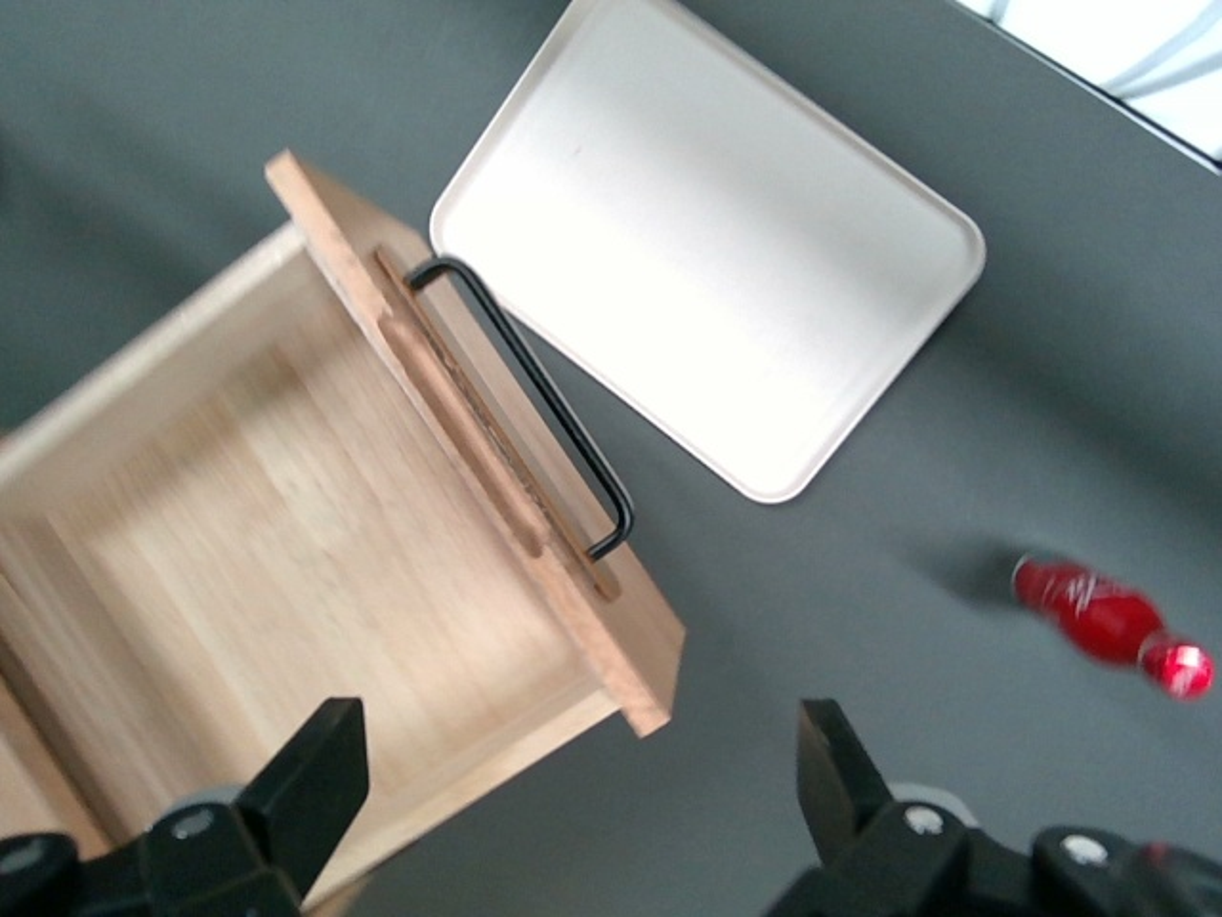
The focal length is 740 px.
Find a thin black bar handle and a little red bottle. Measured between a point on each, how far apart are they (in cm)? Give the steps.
Thin black bar handle: pixel (440, 266), depth ≈ 35.1 cm
Little red bottle: pixel (1104, 616), depth ≈ 45.7 cm
Difference in the image plane ≈ 43.4 cm
Depth difference = 45.7 - 35.1 = 10.6 cm
Straight-line distance = √(difference in the image plane² + depth difference²) = √(43.4² + 10.6²) = 44.7 cm
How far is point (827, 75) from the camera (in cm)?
57.1
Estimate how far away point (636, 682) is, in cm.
31.5
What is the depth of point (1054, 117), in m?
0.549
